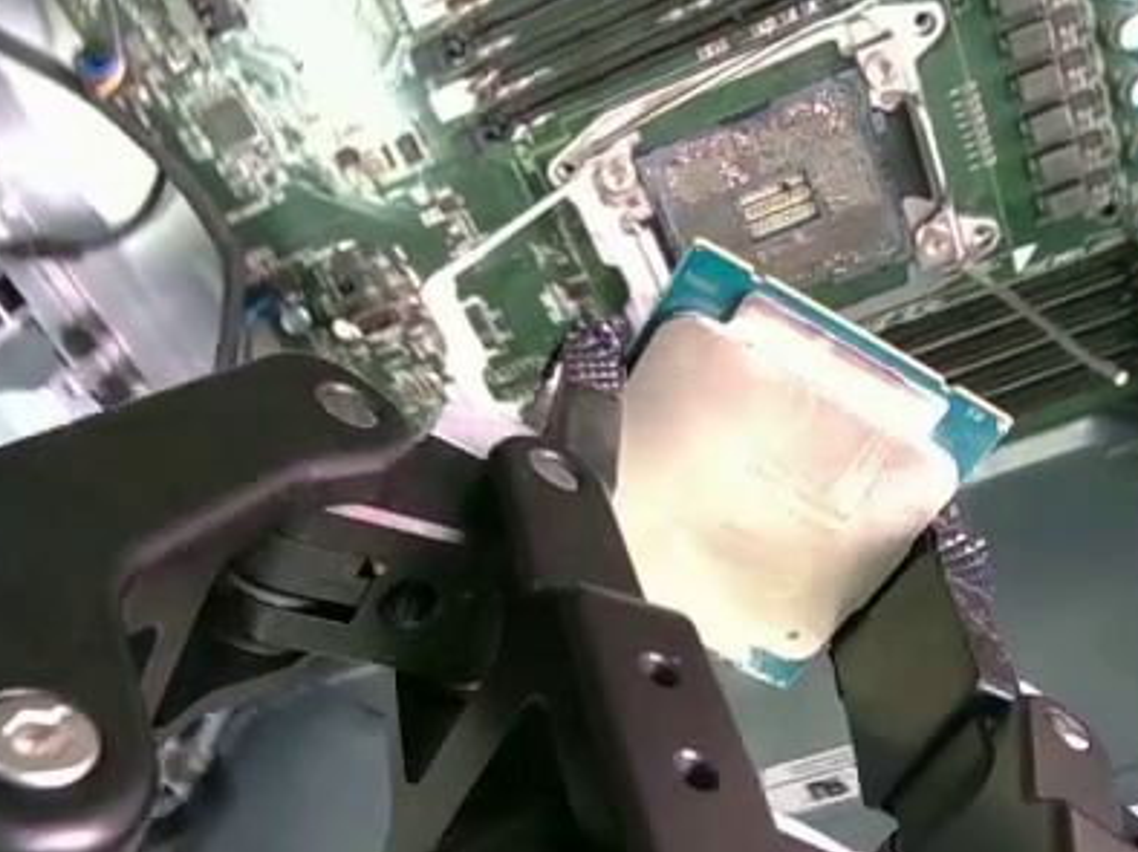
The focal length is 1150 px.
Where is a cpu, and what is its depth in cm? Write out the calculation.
Pixel: (824, 454)
Opposite edges: (620, 391), (903, 559)
Apparent span = sqrt((903 - 620)^2 + (559 - 391)^2) = 329 px
True span ≈ 4.3 cm
Depth = focal length * true span / apparent span = 1150 * 4.3 / 329 = 15.0 cm
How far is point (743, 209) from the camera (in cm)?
29.4
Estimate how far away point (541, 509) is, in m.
0.10
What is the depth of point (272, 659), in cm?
10.1
